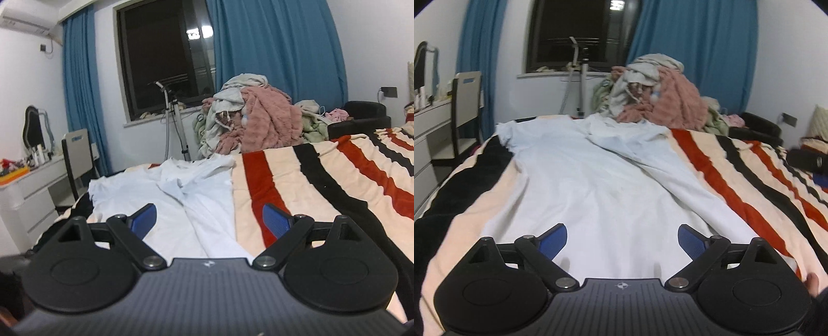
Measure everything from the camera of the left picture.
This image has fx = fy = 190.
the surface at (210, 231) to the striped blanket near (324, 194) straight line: 30.4 cm
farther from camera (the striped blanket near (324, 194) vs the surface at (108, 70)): the surface at (108, 70)
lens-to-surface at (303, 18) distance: 141.8 cm
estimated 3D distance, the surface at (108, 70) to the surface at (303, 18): 215.3 cm
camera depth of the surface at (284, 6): 138.9 cm
